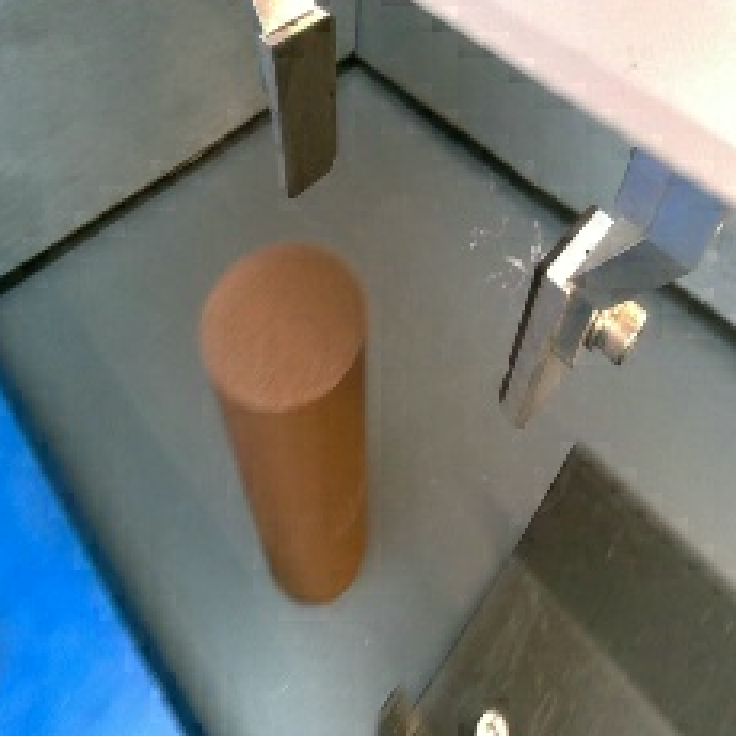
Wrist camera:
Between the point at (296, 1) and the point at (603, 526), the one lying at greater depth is the point at (603, 526).
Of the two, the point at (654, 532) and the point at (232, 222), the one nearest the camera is the point at (654, 532).
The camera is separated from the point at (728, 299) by 0.243 m.
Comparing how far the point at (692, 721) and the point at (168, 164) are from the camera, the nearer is the point at (692, 721).
